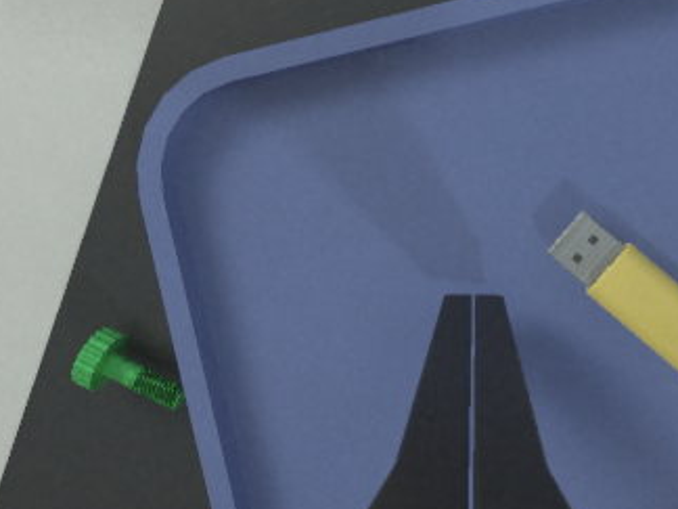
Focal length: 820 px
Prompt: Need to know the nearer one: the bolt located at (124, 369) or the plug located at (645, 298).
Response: the plug

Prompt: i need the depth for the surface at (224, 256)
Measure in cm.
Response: 20.1 cm

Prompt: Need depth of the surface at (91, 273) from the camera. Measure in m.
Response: 0.213 m

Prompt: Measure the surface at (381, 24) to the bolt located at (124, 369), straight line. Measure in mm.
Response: 100 mm

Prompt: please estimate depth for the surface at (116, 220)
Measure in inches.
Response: 8.2 in

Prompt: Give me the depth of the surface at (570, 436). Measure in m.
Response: 0.186 m

